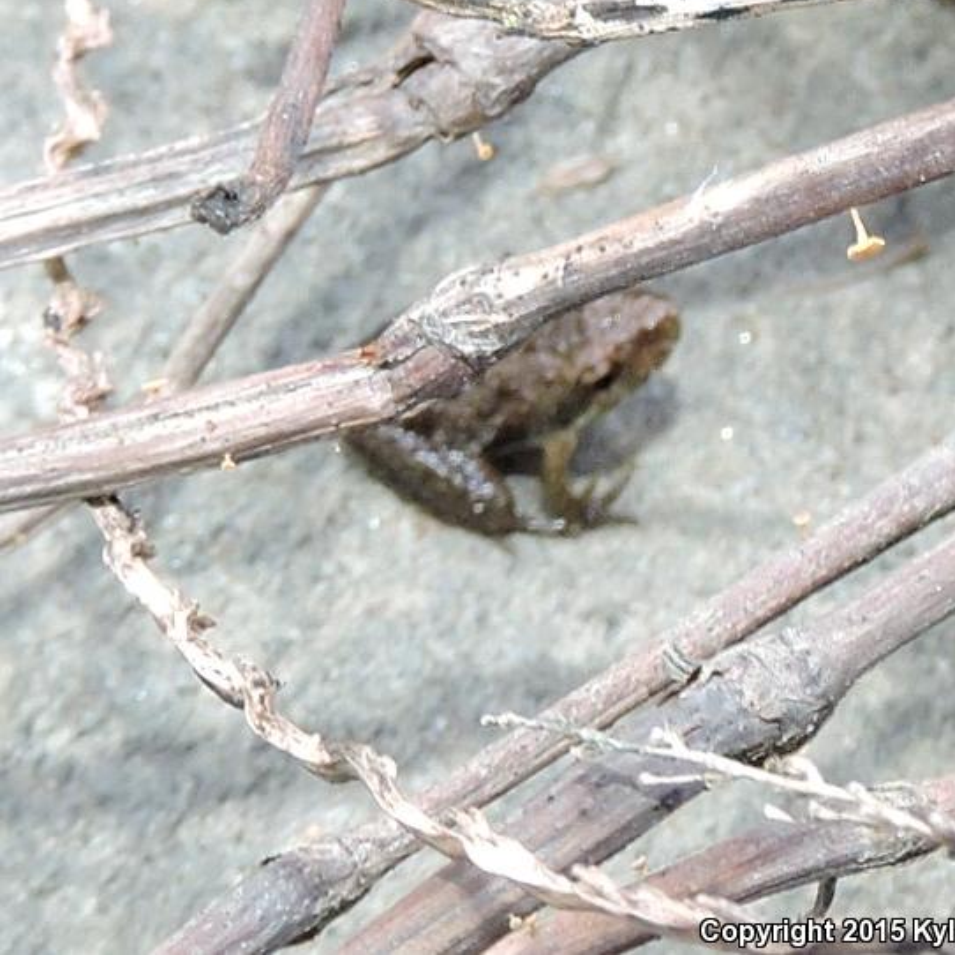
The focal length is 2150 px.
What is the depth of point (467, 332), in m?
0.099
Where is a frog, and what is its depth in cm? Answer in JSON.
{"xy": [525, 421], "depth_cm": 15.3}
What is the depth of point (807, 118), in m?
0.158
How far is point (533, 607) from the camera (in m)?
0.141
